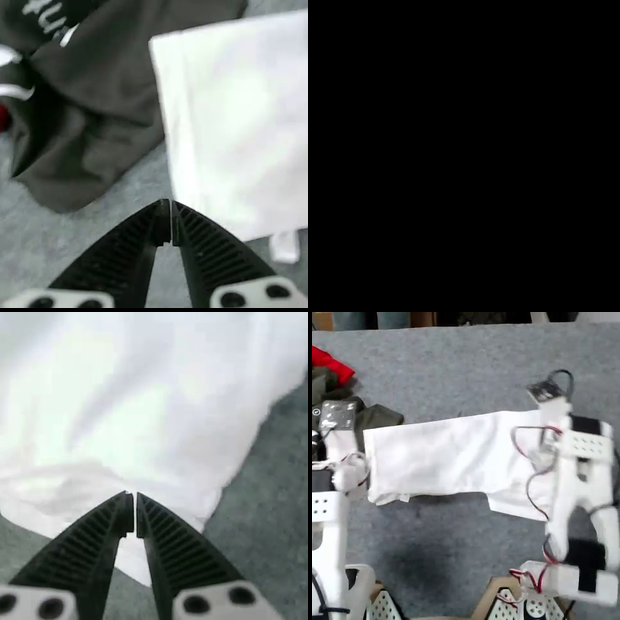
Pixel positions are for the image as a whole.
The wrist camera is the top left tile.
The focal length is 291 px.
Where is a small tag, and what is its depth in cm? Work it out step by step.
Position in the image: (284, 247)
Opposite edges: (284, 231), (284, 262)
Span in the image = 262 - 231 = 31 px
Real span: about 2.0 cm
Depth = focal length * real span / span in the image = 291 * 2.0 / 31 = 18.8 cm
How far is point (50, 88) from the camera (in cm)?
18.8
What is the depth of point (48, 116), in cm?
18.8
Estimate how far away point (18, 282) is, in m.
0.199
